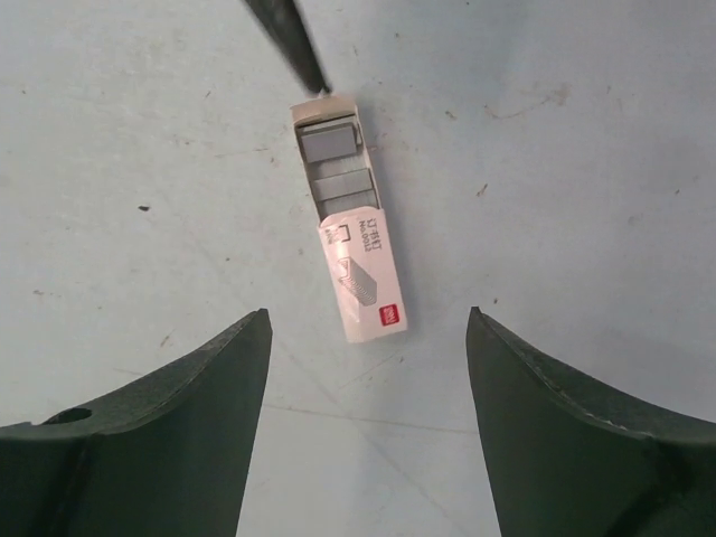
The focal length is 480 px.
Prompt: How far off is the surface at (142, 126) from whoever took this picture, in centimeters?
Response: 21.4 cm

Prompt: Is the surface at (530, 423) less than 17 cm from the camera? Write 1 for yes and 0 for no.
Response: 1

Prompt: Estimate how far from the lens the surface at (35, 58) is. (Unit: centimeters)
Response: 20.8 cm

Prompt: nearer the camera? the surface at (708, 185) or the surface at (229, 410)
Response: the surface at (229, 410)

Prompt: Find the depth of the surface at (121, 284). (Unit: centimeters)
Response: 22.3 cm

